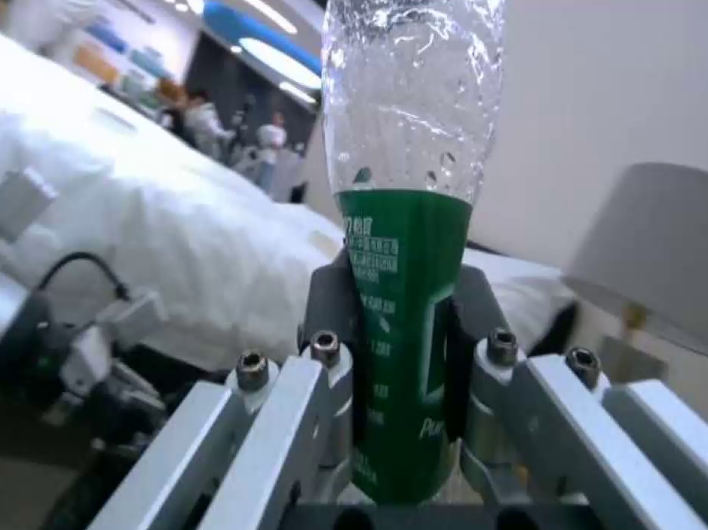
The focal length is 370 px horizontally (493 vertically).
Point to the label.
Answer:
[399,312]

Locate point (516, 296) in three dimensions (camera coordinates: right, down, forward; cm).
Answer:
(53.5, 7.8, 120.6)

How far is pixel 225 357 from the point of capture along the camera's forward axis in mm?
718

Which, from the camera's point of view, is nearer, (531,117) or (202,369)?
(202,369)

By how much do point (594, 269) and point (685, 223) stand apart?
0.17 metres

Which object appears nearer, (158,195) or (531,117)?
(158,195)

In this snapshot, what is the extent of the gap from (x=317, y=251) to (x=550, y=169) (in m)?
1.14

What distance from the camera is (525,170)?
1581 millimetres

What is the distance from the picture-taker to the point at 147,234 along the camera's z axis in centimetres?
64.6

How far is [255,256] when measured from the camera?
73.7 cm

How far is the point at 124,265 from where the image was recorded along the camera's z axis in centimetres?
62.7

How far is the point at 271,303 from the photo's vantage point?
2.442 feet

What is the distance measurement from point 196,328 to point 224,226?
0.15m

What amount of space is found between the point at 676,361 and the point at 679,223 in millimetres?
413

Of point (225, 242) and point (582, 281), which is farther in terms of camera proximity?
point (582, 281)

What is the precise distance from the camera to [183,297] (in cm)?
66.4

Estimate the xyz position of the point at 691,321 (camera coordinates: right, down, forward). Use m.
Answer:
(0.646, 0.080, 0.691)

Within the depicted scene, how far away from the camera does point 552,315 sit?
3.918ft
